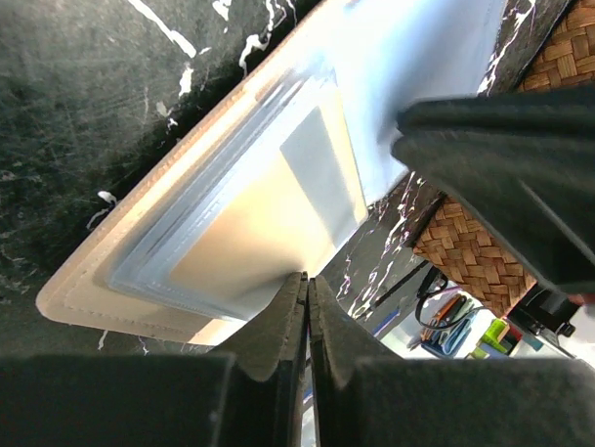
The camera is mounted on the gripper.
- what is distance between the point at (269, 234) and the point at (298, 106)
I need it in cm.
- About 4.2 centimeters, straight-line.
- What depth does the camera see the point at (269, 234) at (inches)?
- 5.0 inches.
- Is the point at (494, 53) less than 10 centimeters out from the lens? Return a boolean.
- false
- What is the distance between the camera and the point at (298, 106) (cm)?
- 10.0 centimeters or so.
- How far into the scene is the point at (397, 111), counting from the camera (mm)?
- The camera is 140 millimeters from the point at (397, 111).
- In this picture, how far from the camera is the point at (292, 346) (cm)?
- It's roughly 8.4 centimeters from the lens.
